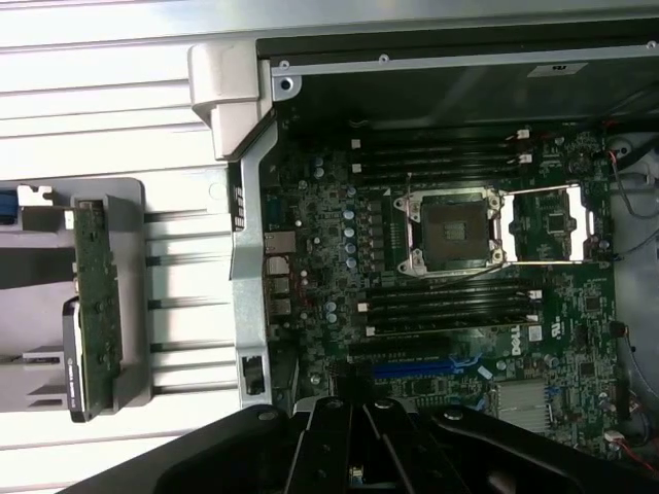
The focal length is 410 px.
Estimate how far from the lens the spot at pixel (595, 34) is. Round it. 8 in
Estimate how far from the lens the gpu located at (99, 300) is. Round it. 12 in
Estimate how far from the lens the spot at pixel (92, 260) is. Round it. 12 in
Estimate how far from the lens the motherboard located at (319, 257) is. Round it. 14 in
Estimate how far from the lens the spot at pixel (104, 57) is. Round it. 14 in
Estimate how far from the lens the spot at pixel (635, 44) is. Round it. 8 in
